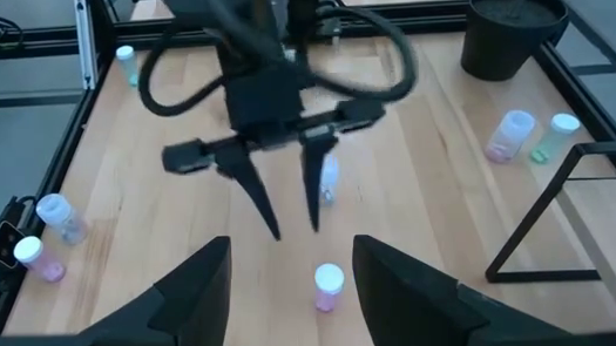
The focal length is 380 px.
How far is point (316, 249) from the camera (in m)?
0.428
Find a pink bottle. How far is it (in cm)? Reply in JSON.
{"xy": [36, 258], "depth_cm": 39.0}
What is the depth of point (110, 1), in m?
0.680
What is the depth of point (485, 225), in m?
0.429
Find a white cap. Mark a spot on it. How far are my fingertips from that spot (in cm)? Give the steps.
Where the fingertips would meet: at (296, 251), depth ≈ 10.9 cm
White cap: at (327, 276), depth ≈ 34.3 cm
Ahead = object depth - fingertip depth = 34.3 - 10.9 = 23.4 cm
Right of the fingertips ≈ 5.2 cm
Down from the fingertips ≈ 6.3 cm
Total distance = √(ahead² + right² + down²) = √(23.4² + 5.2² + 6.3²) = 24.8 cm
